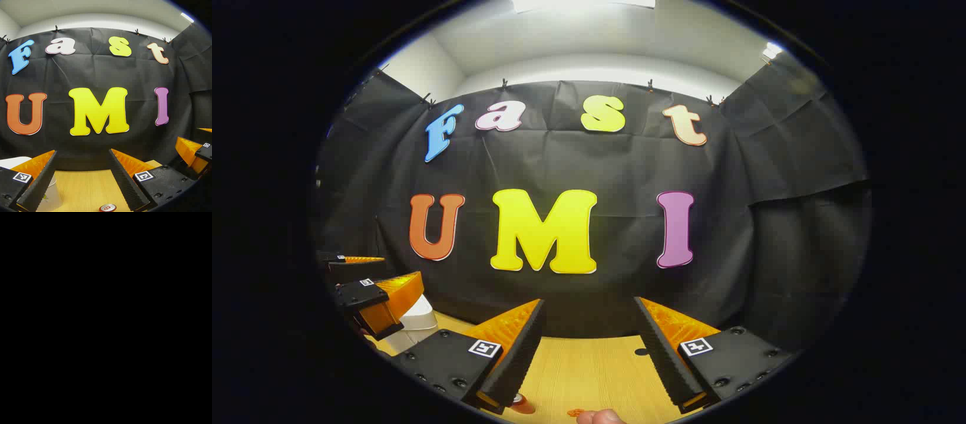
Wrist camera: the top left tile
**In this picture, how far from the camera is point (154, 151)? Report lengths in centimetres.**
64.5 centimetres.

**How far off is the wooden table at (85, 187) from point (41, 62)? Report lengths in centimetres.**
91.7 centimetres.

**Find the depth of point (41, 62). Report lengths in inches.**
21.4 inches.

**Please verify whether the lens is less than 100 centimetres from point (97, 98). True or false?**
True.

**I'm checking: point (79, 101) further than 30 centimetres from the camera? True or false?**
True.

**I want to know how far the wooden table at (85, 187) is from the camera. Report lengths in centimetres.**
39.3 centimetres.

